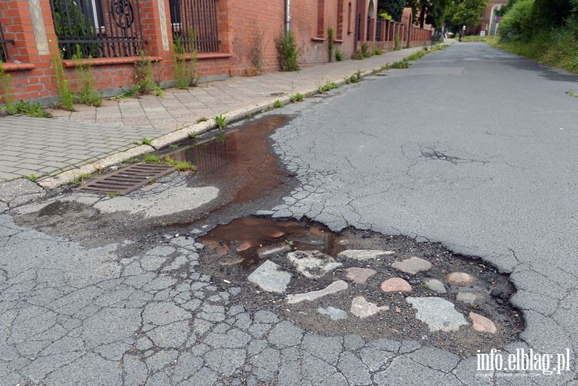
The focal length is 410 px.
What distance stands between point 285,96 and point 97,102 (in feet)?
12.6

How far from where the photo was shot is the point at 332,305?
2340mm

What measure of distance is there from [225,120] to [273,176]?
2945 mm

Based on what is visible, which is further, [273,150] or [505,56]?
[505,56]

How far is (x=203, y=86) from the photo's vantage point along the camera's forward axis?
1027 cm

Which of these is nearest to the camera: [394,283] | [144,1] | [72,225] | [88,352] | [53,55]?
[88,352]

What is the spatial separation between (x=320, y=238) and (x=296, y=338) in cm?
116

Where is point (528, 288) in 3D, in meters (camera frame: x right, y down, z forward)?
(1.43, 0.57, 2.45)

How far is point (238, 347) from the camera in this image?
203 cm

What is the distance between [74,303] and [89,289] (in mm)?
149

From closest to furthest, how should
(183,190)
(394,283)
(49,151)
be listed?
(394,283)
(183,190)
(49,151)

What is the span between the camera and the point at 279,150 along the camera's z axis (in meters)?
5.43

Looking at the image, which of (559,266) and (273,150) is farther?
(273,150)

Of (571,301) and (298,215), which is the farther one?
(298,215)

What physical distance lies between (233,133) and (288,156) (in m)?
1.62

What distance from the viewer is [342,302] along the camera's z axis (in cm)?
237

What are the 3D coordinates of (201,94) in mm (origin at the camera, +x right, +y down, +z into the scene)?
(-1948, -2207, 9211)

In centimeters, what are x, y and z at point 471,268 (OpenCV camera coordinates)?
(121, 50, 273)

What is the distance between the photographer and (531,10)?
2228cm

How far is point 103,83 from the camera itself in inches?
320

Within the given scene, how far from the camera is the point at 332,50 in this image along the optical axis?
1975 centimetres

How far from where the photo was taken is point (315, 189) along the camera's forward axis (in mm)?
4086

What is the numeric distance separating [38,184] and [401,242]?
138 inches
